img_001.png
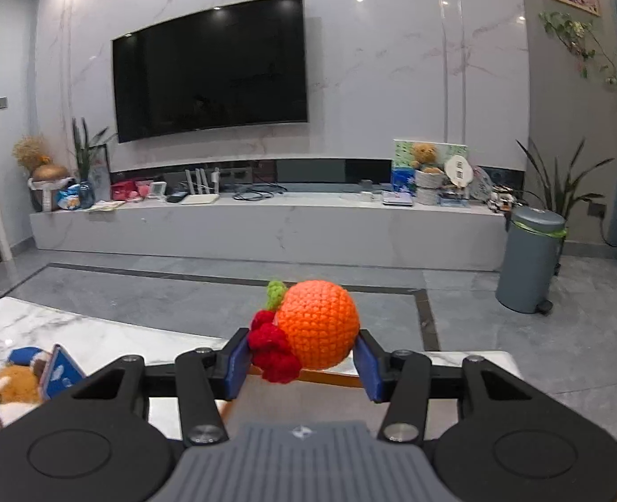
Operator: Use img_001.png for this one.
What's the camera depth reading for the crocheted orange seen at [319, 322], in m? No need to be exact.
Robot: Looks like 0.1 metres.
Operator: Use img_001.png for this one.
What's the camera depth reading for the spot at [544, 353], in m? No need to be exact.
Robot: 0.9 metres.
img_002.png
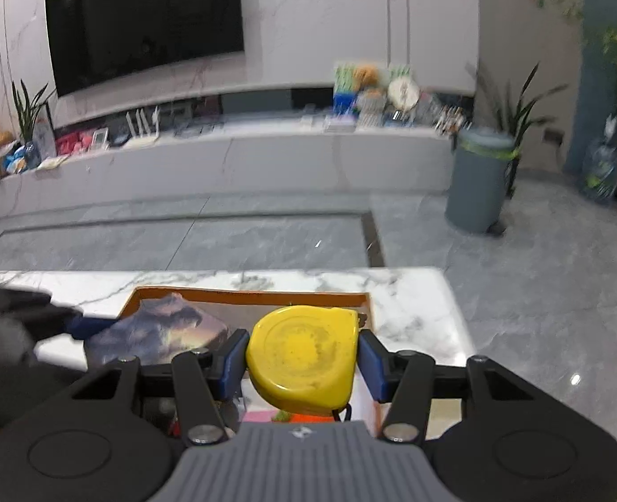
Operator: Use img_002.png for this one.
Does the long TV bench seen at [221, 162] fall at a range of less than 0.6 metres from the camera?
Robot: nope
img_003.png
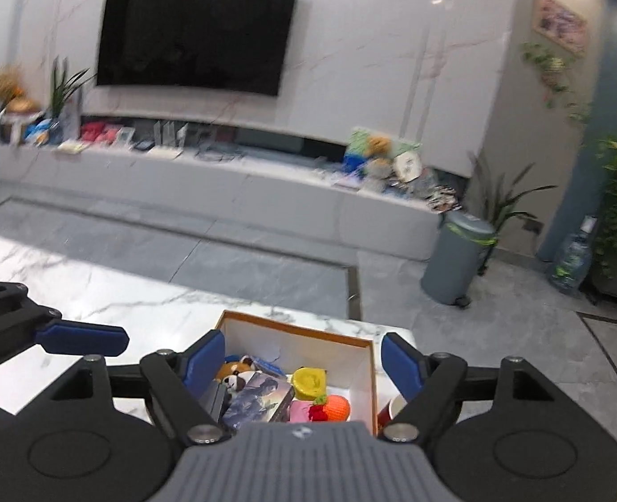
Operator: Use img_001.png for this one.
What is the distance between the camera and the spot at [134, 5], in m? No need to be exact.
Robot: The depth is 1.4 metres.
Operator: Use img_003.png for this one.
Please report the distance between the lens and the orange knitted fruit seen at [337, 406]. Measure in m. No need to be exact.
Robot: Approximately 0.4 metres.
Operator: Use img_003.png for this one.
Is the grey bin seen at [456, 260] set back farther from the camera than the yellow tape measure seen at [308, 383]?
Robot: yep
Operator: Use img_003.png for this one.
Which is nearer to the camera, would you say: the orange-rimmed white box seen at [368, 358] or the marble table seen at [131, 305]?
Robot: It looks like the orange-rimmed white box is nearer.
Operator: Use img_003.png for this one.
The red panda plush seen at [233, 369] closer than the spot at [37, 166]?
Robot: yep
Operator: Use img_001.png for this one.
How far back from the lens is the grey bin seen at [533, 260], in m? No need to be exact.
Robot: Depth: 1.1 metres.
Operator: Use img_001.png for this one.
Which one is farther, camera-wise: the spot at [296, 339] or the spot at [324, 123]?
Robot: The spot at [324, 123] is more distant.
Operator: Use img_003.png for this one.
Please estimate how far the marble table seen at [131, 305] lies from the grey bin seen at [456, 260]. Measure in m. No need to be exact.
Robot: ~1.3 metres
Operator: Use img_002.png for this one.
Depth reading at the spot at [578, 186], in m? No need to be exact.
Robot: The camera is 1.6 metres from the spot at [578, 186].
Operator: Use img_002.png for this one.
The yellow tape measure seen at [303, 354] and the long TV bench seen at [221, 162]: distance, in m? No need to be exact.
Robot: 1.5 metres
